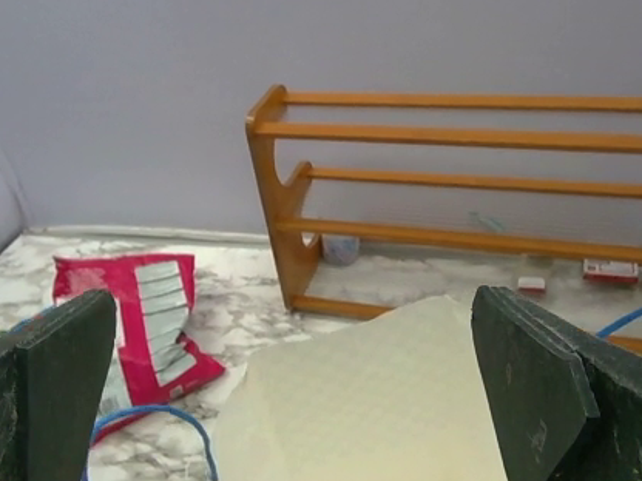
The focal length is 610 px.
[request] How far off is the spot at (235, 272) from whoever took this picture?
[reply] 96.0 cm
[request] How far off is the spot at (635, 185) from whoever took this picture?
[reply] 78.8 cm
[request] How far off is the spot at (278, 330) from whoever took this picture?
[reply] 84.6 cm
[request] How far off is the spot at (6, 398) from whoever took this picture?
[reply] 9.6 cm
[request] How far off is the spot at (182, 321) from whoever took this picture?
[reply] 78.5 cm
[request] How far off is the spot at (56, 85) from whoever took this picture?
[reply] 95.9 cm
